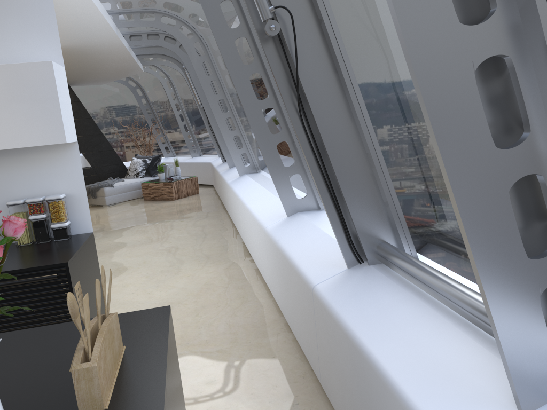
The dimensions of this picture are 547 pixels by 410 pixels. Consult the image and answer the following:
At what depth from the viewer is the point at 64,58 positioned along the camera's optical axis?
806 cm

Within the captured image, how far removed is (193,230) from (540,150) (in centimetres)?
637

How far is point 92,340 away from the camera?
1347 millimetres

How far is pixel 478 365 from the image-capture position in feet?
4.90

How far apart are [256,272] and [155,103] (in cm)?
973

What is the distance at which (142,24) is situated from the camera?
6.82 metres

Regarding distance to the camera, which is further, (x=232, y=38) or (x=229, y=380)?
(x=232, y=38)

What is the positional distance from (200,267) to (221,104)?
13.6 ft

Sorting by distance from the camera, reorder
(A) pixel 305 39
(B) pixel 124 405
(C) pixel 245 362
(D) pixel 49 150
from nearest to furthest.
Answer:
(B) pixel 124 405, (A) pixel 305 39, (C) pixel 245 362, (D) pixel 49 150

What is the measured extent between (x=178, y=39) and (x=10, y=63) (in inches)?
158

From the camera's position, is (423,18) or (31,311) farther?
(31,311)

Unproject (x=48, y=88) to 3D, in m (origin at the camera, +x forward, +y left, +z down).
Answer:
(2.97, 1.41, -0.73)

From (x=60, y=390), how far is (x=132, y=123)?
1299 centimetres

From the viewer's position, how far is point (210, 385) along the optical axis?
2864 millimetres

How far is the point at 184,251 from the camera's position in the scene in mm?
6038

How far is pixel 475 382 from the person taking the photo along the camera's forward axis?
56.4 inches

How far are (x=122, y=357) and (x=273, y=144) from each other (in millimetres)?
2680

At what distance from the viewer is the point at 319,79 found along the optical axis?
229cm

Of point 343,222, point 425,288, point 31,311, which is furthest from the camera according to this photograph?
point 31,311

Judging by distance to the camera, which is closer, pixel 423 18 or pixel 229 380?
pixel 423 18

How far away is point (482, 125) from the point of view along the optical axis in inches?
43.2

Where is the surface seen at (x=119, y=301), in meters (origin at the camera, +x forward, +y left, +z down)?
(4.45, 1.44, 0.91)

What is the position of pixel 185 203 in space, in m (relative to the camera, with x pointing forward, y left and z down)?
(9.89, 1.85, -0.04)
